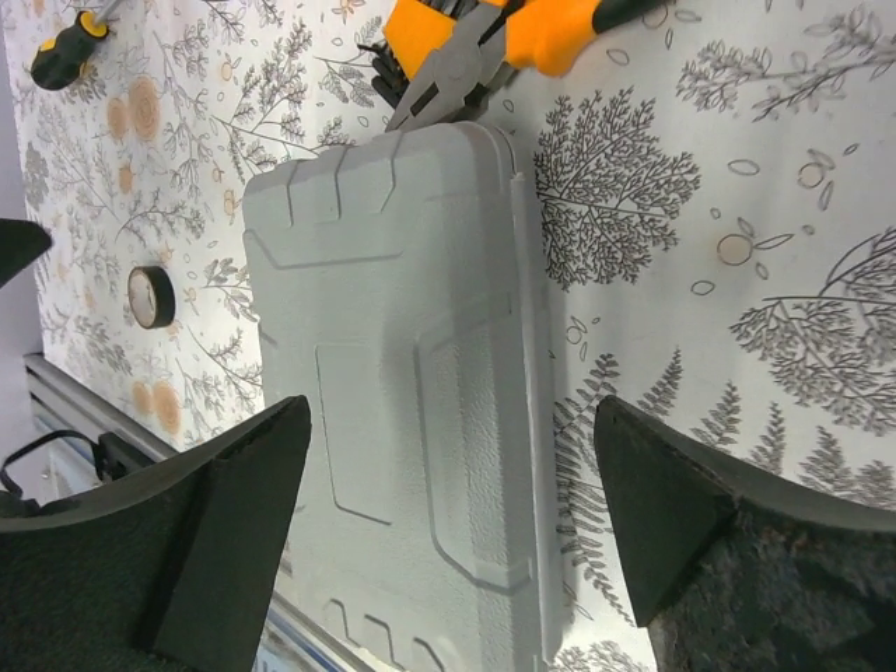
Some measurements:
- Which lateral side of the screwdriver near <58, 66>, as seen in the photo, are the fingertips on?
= right
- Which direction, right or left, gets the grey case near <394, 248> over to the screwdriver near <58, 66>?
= left
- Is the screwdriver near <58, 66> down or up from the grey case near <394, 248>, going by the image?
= up
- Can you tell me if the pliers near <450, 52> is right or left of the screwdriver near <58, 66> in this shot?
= right
